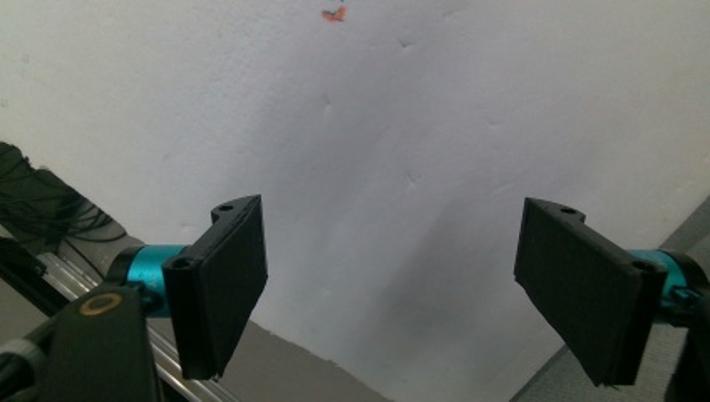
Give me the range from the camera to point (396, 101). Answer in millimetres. 143 millimetres
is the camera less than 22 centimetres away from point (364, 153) yes
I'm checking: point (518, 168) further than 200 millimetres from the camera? no
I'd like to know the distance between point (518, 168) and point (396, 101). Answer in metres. 0.053 metres
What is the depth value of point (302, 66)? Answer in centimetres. 14.9 centimetres
